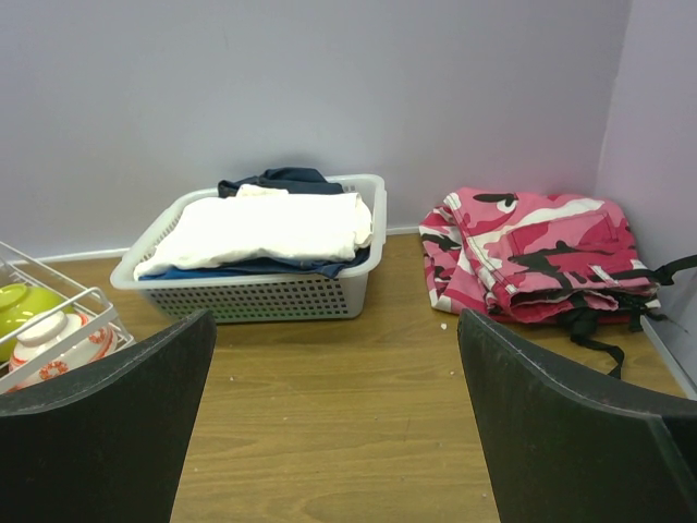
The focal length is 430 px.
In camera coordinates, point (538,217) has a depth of 60.8 cm.
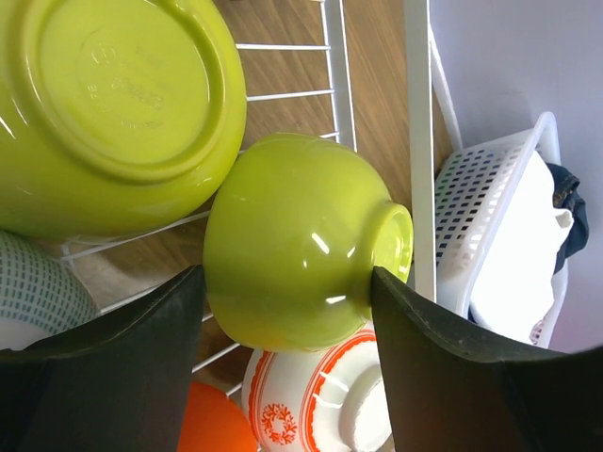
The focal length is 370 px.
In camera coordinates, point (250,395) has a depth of 21.1 cm.
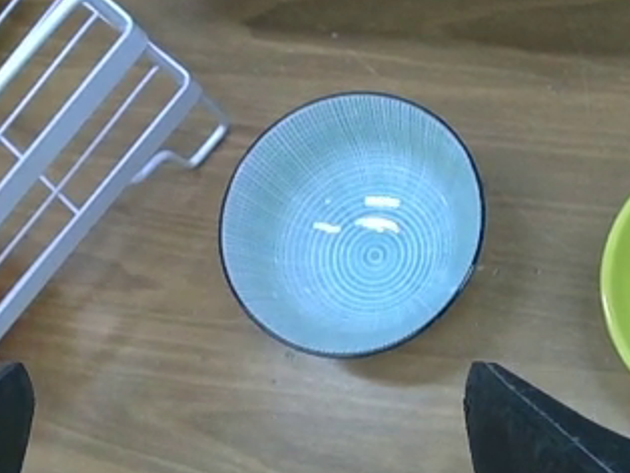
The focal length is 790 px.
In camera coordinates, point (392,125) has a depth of 34.2 cm.
